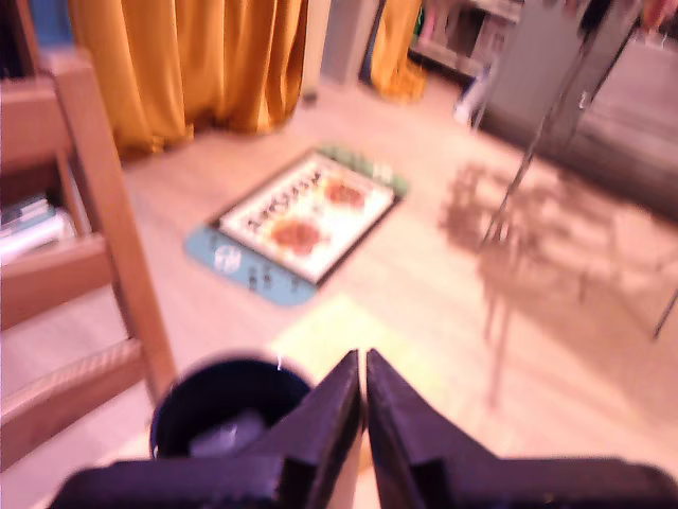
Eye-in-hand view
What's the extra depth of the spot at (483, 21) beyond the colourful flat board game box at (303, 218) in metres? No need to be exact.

Relative to the camera, the spot at (483, 21) is deeper than the colourful flat board game box at (303, 218) by 0.6 m.

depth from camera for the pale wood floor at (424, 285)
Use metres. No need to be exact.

The camera is separated from the pale wood floor at (424, 285) by 1.4 m.

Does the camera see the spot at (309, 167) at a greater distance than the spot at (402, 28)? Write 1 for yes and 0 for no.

0

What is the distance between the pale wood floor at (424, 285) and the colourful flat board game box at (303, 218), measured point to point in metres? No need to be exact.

The estimated distance from the colourful flat board game box at (303, 218) to the pale wood floor at (424, 285) is 0.4 m.

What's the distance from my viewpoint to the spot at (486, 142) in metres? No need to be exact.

The spot at (486, 142) is at a depth of 2.1 m.

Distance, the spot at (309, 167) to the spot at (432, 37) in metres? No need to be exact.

The distance from the spot at (309, 167) to the spot at (432, 37) is 1.1 m.

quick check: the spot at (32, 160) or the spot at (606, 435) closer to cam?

For the spot at (32, 160) versus the spot at (606, 435), closer to the camera is the spot at (32, 160).

